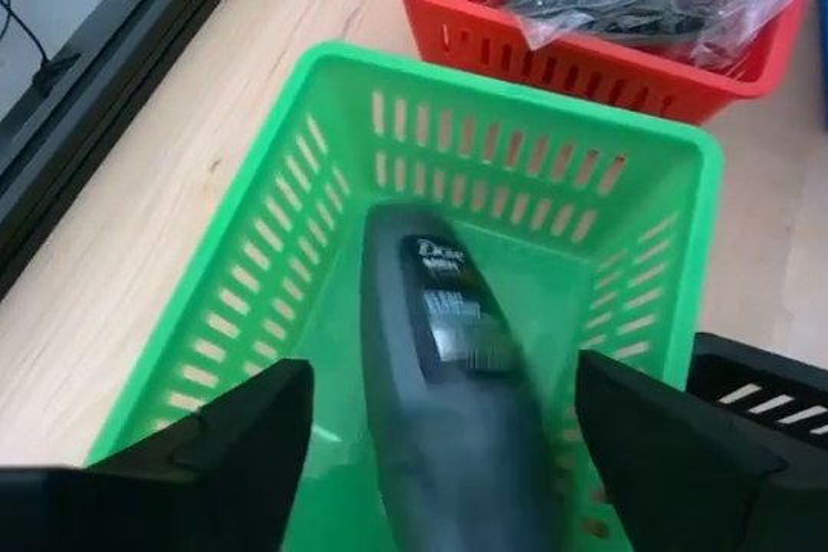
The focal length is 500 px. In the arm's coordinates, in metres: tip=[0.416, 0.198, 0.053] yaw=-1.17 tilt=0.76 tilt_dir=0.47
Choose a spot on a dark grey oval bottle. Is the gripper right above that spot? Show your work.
Dark grey oval bottle: pixel (431, 299)
Going straight down, the gripper lands at: (442, 371)
Gap right in the picture ≈ -0.002 m
Gap up in the picture ≈ 0.019 m
Picture right, in the arm's axes = (cos(yaw), sin(yaw)) = (cos(-1.17), sin(-1.17)) = (0.390, -0.921)
Picture up, in the arm's axes = (-sin(yaw), cos(yaw)) = (0.921, 0.390)
Move = gap right × picture right + gap up × picture up = -0.002 × (0.390, -0.921) + 0.019 × (0.921, 0.390) = (0.017, 0.009) m
Target = tip + move = (0.416, 0.198) + (0.017, 0.009) = (0.433, 0.207) m
Length of the move = √(0.017² + 0.009²) = 0.019 m
Lined up (within 0.02 m)? 0.019 < 0.02, so yes
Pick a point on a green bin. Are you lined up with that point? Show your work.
Green bin: pixel (285, 230)
Going straight down, the gripper lands at: (442, 371)
Gap right in the picture ≈ -0.044 m
Gap up in the picture ≈ 0.047 m
Picture right, in the arm's axes = (cos(yaw), sin(yaw)) = (cos(-1.17), sin(-1.17)) = (0.390, -0.921)
Picture up, in the arm's axes = (-sin(yaw), cos(yaw)) = (0.921, 0.390)
Move = gap right × picture right + gap up × picture up = -0.044 × (0.390, -0.921) + 0.047 × (0.921, 0.390) = (0.026, 0.059) m
Target = tip + move = (0.416, 0.198) + (0.026, 0.059) = (0.442, 0.257) m
Length of the move = √(0.026² + 0.059²) = 0.064 m
Lined up (within 0.02 m)? 0.064 ≥ 0.02, so no
